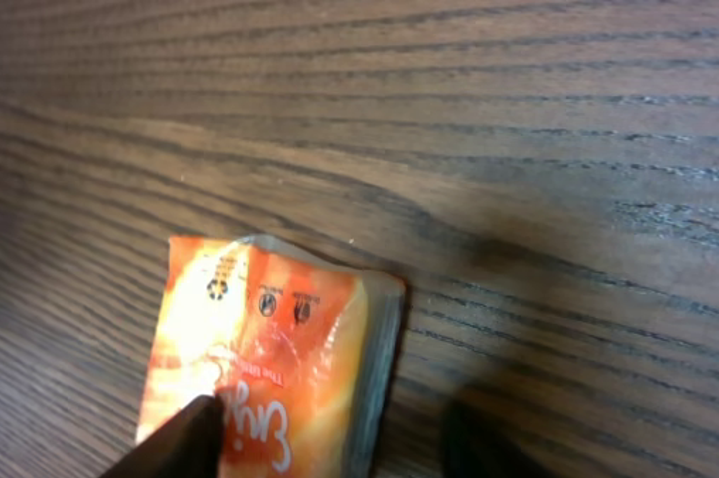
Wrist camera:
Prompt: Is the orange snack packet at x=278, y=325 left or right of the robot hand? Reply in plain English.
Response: For the orange snack packet, it's left.

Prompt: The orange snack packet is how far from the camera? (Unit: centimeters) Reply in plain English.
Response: It's about 9.1 cm away.

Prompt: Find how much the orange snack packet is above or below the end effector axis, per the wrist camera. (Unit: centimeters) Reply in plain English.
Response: You need 2.0 cm up.

